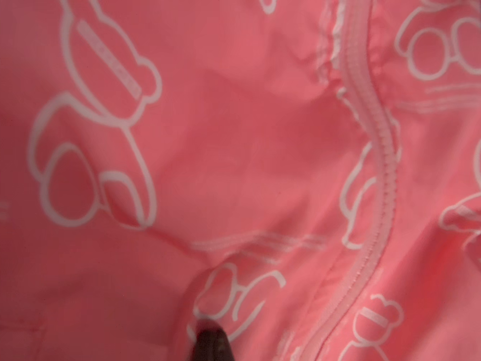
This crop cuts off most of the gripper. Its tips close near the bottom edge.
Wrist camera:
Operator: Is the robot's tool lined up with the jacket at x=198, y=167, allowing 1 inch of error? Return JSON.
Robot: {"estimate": false}
